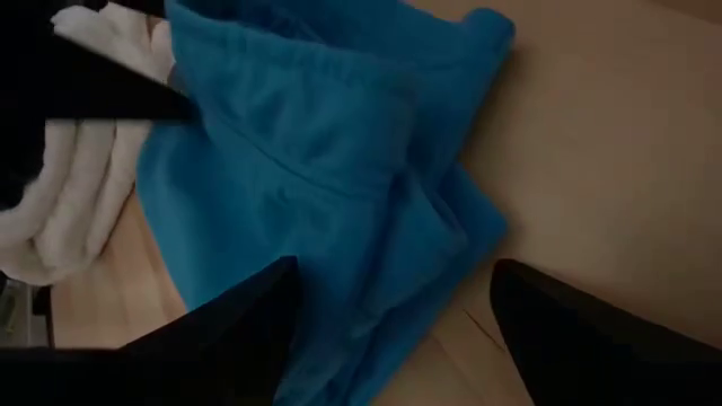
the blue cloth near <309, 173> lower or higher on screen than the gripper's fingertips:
higher
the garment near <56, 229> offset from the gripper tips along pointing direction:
0.159 m
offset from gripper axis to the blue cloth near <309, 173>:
left by 0.026 m, then up by 0.027 m
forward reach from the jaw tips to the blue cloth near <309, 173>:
0.008 m
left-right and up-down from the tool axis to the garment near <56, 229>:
left by 0.246 m, then down by 0.060 m
